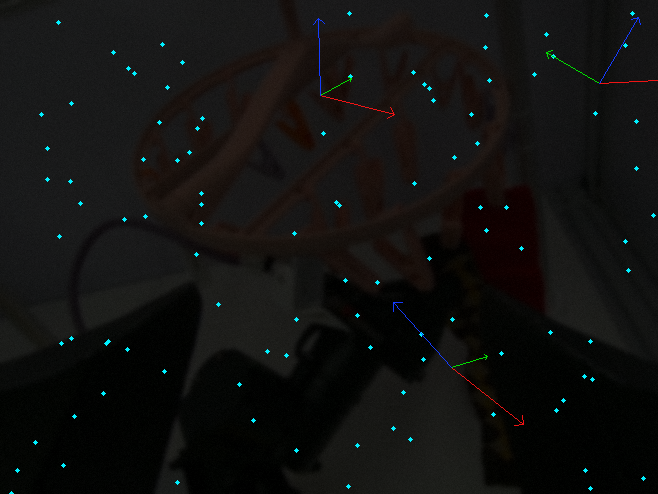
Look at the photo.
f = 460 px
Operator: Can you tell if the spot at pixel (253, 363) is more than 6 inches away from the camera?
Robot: yes
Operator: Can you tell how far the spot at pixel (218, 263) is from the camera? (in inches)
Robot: 34
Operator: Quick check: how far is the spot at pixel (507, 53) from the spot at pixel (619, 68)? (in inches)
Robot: 14
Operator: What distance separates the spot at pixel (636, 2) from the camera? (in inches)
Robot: 21
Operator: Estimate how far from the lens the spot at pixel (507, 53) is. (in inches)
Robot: 14
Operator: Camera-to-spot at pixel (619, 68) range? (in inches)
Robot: 23
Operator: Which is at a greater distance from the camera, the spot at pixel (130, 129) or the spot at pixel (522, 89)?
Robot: spot at pixel (130, 129)
